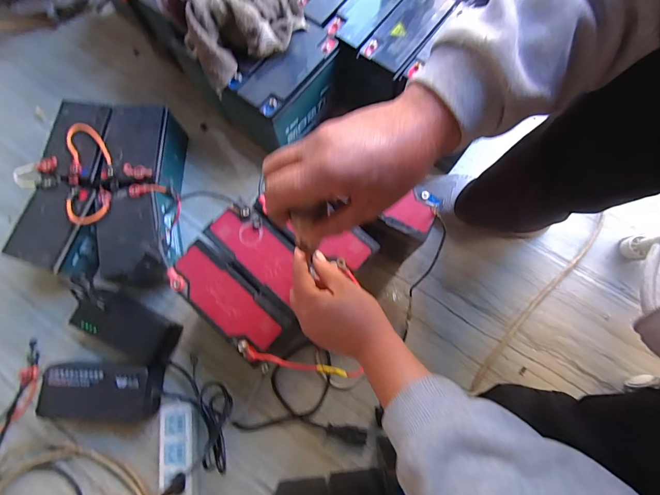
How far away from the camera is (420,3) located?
54.2 cm

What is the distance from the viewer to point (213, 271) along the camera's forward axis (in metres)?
0.45

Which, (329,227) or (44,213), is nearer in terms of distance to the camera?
(329,227)

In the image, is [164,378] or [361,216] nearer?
[361,216]

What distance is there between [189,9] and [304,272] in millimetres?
418

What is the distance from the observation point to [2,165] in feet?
2.25

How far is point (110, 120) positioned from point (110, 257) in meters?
0.25

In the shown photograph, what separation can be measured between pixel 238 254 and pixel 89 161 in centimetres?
35.5

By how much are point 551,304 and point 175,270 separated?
615 mm

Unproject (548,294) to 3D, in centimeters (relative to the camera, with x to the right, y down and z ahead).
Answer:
(38.5, 8.3, 58.4)

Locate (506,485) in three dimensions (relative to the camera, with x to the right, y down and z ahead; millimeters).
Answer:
(106, 143, 198)

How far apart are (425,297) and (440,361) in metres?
0.11

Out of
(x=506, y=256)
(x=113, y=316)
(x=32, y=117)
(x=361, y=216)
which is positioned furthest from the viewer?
(x=32, y=117)

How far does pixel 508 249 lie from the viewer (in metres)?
0.60

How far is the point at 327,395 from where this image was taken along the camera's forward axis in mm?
550

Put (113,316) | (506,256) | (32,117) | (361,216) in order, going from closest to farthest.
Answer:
(361,216) → (113,316) → (506,256) → (32,117)

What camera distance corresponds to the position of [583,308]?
580mm

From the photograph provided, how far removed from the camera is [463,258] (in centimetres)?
60.9

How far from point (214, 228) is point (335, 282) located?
0.691ft

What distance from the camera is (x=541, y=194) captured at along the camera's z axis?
19.82 inches

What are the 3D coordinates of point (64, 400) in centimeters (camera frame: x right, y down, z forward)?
(-41.3, 23.8, 51.6)

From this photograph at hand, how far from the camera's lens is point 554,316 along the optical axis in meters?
0.58
